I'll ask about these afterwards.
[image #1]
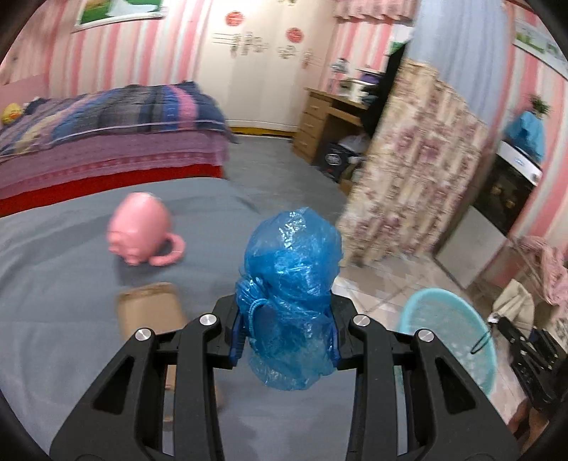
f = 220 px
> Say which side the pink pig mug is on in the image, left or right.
left
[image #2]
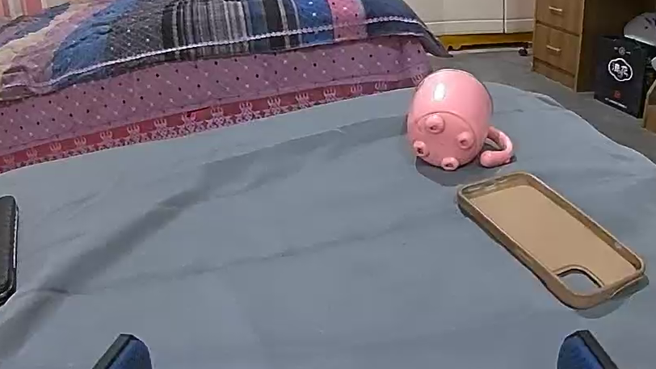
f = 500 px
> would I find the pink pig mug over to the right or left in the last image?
right
